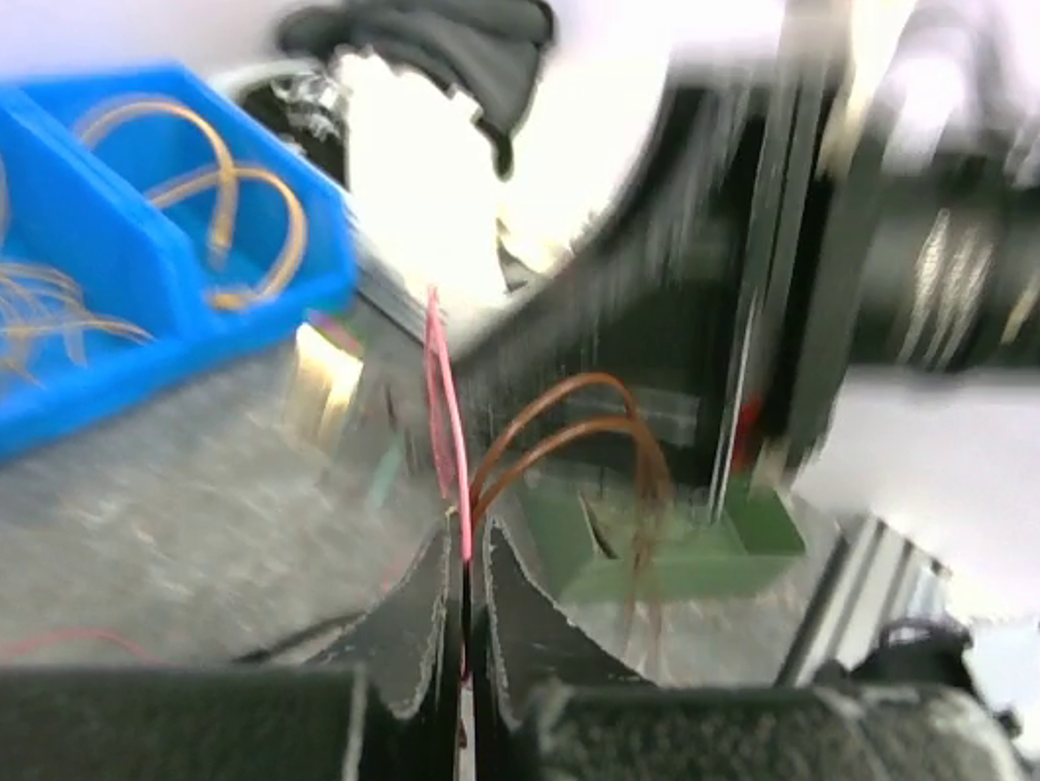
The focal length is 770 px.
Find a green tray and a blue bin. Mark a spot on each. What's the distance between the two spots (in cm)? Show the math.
Green tray: pixel (587, 577), depth ≈ 52.1 cm
Blue bin: pixel (146, 152), depth ≈ 63.3 cm
Difference across the image ≈ 48.2 cm
Depth difference = 63.3 − 52.1 = 11.2 cm
Straight-line distance = √(difference across the image² + depth difference²) = √(48.2² + 11.2²) = 49.5 cm
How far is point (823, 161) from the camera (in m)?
0.154
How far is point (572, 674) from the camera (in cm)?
7.5
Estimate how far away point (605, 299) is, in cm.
17.6
